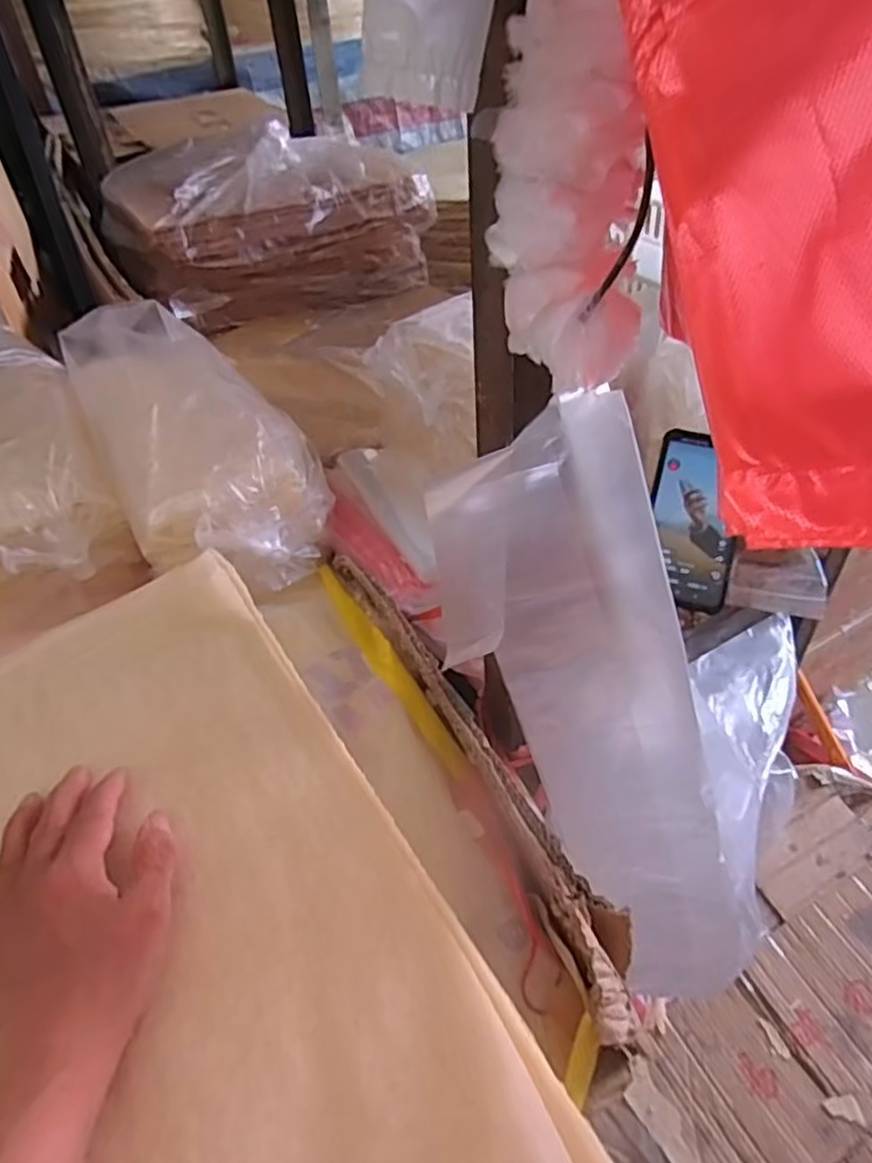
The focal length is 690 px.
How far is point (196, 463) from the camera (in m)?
0.539
